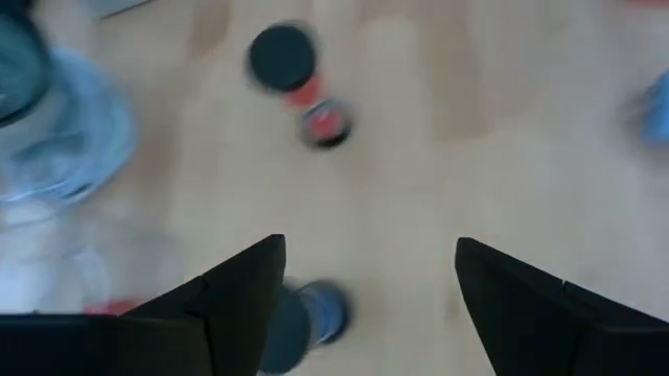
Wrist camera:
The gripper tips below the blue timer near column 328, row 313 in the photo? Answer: No.
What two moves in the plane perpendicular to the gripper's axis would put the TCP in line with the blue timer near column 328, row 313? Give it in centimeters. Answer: 1.6 cm to the left, 10.1 cm down.
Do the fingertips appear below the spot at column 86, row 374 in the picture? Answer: No.
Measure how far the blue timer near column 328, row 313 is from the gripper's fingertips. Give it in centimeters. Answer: 13.7 cm.
